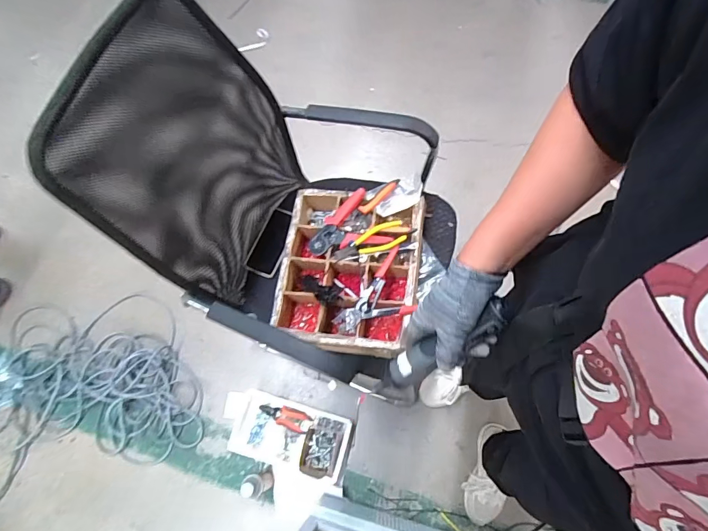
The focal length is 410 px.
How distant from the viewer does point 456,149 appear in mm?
1483

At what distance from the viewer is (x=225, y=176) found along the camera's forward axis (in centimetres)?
87.9

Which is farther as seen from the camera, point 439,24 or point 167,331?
point 439,24

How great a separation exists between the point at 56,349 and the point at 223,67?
109.1 cm

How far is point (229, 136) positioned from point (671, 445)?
33.80 inches

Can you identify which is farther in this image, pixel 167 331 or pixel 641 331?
pixel 167 331

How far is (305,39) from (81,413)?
1.565 metres

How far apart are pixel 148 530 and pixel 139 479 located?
136mm

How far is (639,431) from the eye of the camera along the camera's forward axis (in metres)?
0.185

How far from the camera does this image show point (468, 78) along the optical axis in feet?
5.616

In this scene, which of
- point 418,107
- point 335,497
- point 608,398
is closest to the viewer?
point 608,398

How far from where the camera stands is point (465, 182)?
152.2cm

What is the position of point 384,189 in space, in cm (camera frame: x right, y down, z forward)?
(6.5, -16.3, 86.4)

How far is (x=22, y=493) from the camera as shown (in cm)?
118.1

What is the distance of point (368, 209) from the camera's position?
0.853 metres

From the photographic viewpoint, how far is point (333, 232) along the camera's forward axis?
0.842 metres

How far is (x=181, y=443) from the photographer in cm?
118.6

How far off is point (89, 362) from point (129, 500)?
1.416 ft

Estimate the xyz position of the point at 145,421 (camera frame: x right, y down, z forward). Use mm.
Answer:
(-615, 462, 1198)

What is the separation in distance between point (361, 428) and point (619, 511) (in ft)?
3.192

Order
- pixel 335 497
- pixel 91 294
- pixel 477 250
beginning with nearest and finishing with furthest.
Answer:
pixel 477 250, pixel 335 497, pixel 91 294

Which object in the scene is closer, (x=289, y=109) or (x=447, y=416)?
(x=289, y=109)

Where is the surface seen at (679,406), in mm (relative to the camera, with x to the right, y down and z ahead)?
(126, 55, 157)
